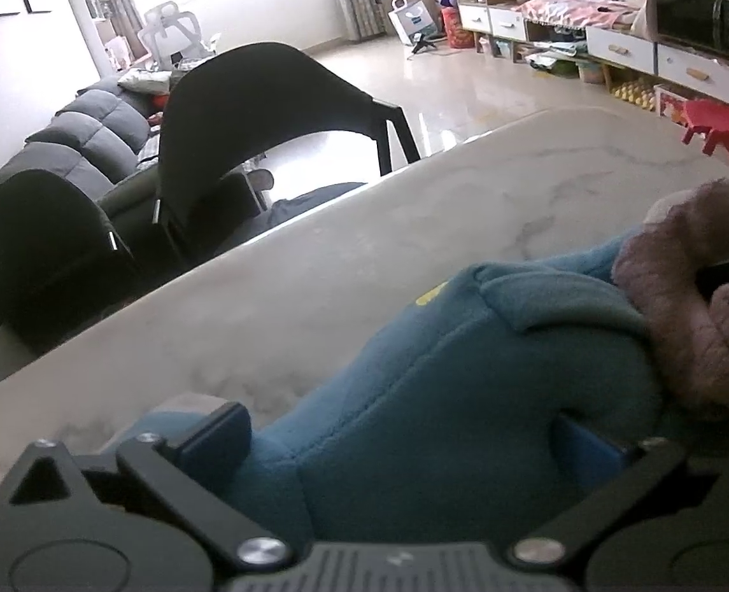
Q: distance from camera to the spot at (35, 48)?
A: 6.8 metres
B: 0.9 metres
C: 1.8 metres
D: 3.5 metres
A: C
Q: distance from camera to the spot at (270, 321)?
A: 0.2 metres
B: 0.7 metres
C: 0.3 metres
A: C
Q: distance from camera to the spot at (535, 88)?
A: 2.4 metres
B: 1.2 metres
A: A
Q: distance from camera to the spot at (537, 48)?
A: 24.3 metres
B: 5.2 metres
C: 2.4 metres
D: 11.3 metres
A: C
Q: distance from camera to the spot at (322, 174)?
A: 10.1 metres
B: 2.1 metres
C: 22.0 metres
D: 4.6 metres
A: B
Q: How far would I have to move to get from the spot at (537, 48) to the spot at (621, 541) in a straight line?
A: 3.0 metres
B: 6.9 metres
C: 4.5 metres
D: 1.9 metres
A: A
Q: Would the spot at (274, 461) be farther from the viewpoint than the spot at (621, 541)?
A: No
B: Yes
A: B
